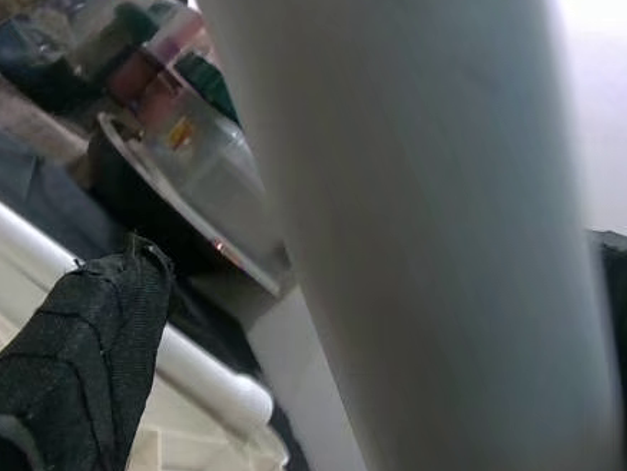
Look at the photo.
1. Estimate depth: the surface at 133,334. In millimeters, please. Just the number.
87
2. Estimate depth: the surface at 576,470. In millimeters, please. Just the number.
74
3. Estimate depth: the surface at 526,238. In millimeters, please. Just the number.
65
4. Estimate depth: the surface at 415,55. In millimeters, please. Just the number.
61
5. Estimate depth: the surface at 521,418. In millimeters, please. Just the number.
72
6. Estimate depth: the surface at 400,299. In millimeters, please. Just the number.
69
